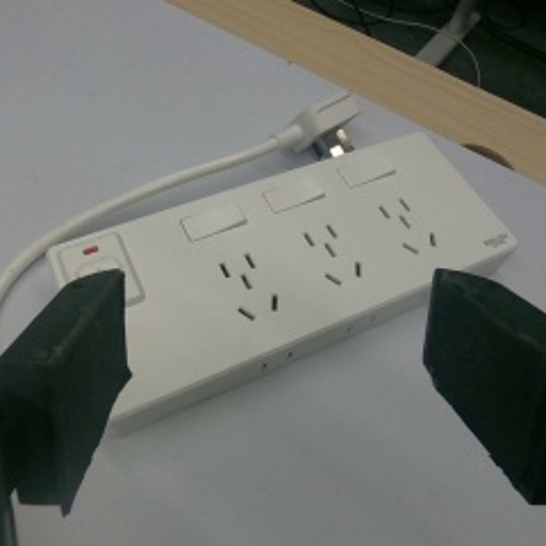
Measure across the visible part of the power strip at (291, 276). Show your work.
Actual size ≈ 8.6 cm
Edges: (258, 183), (317, 348)
Size in pixels = √((317 - 258)² + (348 - 183)²) = 175 px
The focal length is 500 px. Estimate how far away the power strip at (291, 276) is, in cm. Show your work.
Depth = focal length · actual size / size in pixels = 500 · 8.6 / 175 = 24.6 cm
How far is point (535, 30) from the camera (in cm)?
148.4
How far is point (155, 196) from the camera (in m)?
0.271
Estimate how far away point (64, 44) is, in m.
0.332
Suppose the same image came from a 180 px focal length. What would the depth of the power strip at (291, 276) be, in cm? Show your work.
Depth = focal length · actual size / size in pixels = 180 · 8.6 / 175 = 8.8 cm
